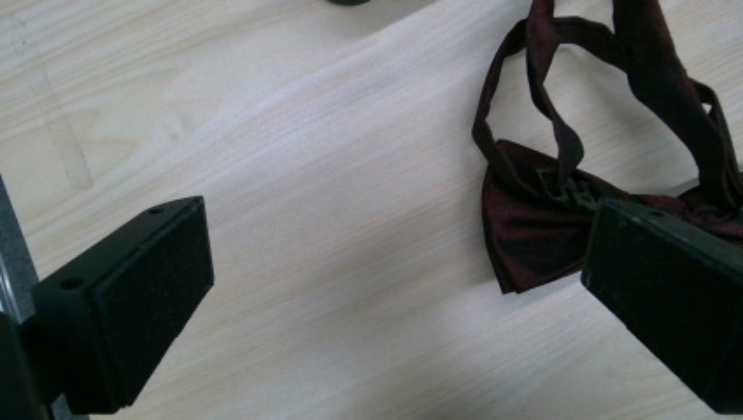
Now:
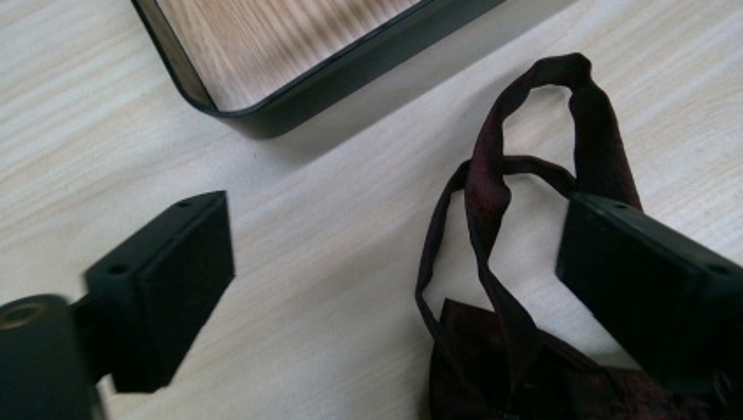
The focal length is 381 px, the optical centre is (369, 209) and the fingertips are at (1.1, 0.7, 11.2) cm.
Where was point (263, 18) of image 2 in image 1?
out of view
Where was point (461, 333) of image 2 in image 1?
[515, 162]
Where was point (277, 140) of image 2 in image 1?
[357, 8]
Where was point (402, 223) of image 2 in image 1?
[458, 81]
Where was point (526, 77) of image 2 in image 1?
out of view
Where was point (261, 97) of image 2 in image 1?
out of view
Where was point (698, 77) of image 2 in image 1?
out of view
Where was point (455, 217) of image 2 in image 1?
[506, 78]
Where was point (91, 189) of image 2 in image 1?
[189, 41]
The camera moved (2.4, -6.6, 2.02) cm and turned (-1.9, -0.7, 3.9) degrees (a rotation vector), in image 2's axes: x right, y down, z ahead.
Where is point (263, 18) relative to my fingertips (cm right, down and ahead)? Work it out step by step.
Match in image 1: out of view, so can't triangulate
Depth by eye ≈ 13.2 cm
Right of the camera = (x - centre x) × depth / focal length = (263 - 369) × 13.2 / 381 = -3.7 cm
Down from the camera = (y - centre y) × depth / focal length = (18 - 209) × 13.2 / 381 = -6.6 cm
Offset = (right, down, depth) - fingertips = (-3.7, -6.6, 13.2) - (1.1, 0.7, 11.2) = (-4.8, -7.3, 2.0) cm
Would closing now pinch that exact spot? no
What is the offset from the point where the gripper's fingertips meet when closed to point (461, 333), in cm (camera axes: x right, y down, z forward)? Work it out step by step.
Match in image 1: (515, 162)
Lens distortion: small
Without the rotation = (515, 162) rotated by (1.9, 0.7, -3.9) degrees = (517, 139)
Parallax in y = 139 - 333 = -194 px
Pixels from centre = 139 - 209 = -70 px
Depth = (focal length × move down - pixels from centre × move ahead) / parallax = (381 × (-6.6) - (-70) × 2.02) / (-194) = (-2514.6 - (-141.4)) / (-194) = -2373.2 / (-194) = 12.2 cm
Right of the camera = (x - centre x) × depth / focal length = (461 - 369) × 12.2 / 381 = 2.9 cm
Down from the camera = (y - centre y) × depth / focal length = (333 - 209) × 12.2 / 381 = 4.0 cm
Offset = (right, down, depth) - fingertips = (2.9, 4.0, 12.2) - (1.1, 0.7, 11.2) = (1.8, 3.3, 1.0) cm
Would closing now pinch that exact spot? no
